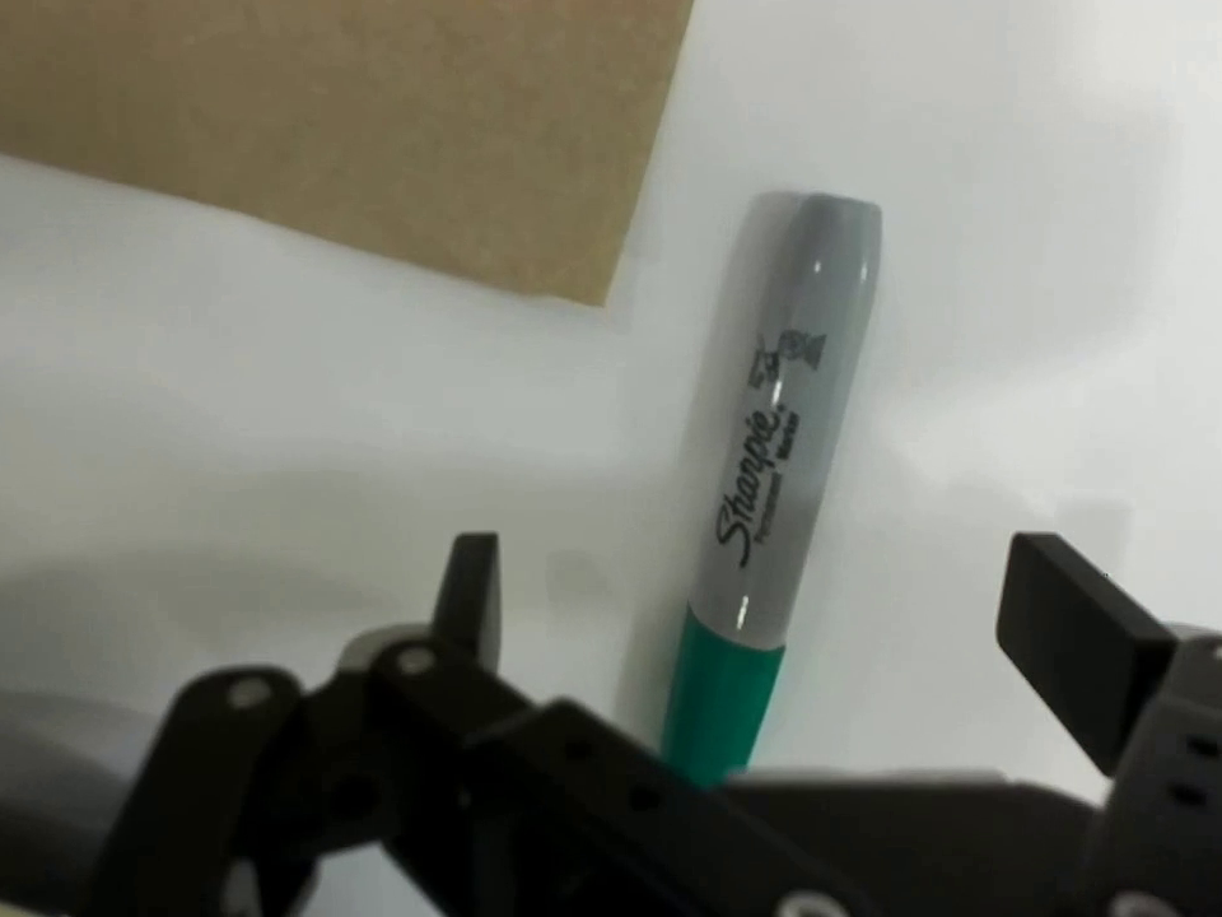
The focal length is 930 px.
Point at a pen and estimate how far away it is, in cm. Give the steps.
Location: (822, 282)
Opposite edges: (723, 478), (819, 502)
Span in the image = √((819 − 723)² + (502 − 478)²) = 99 px
Actual span ≈ 1.9 cm
Depth = focal length × actual span ÷ span in the image = 930 × 1.9 ÷ 99 = 17.8 cm
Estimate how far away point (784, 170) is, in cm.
16.8
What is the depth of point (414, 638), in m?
0.12
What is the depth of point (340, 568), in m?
0.20
